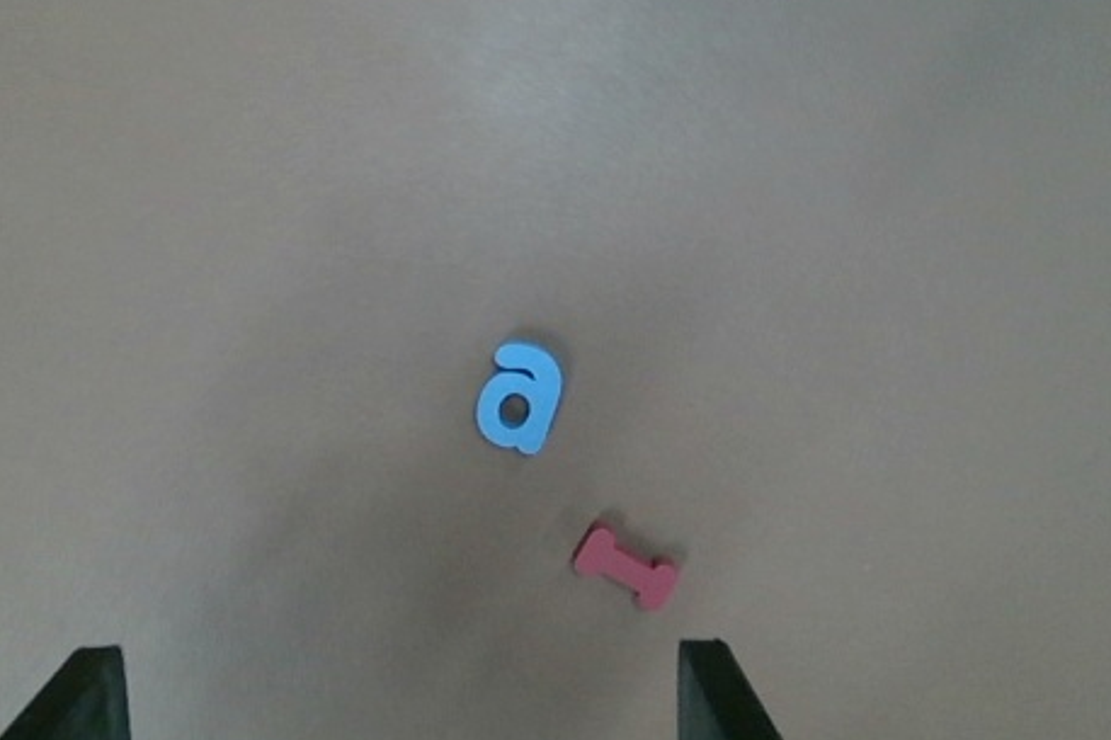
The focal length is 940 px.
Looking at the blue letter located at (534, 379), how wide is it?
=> 2.4 centimetres.
